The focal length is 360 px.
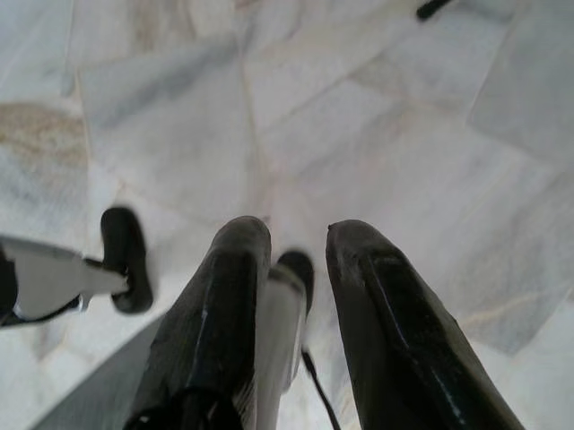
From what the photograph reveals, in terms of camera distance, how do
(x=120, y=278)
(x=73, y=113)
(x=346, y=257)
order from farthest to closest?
1. (x=73, y=113)
2. (x=120, y=278)
3. (x=346, y=257)

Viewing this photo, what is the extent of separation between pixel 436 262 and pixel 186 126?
50.9cm

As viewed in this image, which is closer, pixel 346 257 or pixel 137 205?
pixel 346 257

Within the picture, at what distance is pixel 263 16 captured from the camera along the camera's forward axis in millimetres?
665

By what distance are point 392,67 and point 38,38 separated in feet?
2.21

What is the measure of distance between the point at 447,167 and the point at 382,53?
234 mm

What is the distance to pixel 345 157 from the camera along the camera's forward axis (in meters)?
0.65

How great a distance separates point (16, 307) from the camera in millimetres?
370

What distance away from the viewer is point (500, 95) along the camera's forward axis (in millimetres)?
631

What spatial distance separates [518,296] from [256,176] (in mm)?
499

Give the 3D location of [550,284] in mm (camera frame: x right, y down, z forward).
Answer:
(448, 130, 615)

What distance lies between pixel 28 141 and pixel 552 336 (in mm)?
1013

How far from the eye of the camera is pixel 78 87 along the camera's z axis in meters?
0.69

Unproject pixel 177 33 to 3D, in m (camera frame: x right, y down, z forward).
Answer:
(-0.206, -0.327, 0.676)

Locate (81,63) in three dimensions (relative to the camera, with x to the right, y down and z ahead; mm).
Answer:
(-393, -277, 690)

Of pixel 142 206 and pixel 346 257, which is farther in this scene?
pixel 142 206

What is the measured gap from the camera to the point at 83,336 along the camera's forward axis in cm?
68.8

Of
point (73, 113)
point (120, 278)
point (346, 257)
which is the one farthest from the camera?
point (73, 113)

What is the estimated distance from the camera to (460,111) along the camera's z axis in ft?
2.08

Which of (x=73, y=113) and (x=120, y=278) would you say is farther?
(x=73, y=113)

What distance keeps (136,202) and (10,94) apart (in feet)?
1.09

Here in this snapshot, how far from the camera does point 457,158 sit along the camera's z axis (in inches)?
24.93

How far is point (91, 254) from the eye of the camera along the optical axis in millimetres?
681
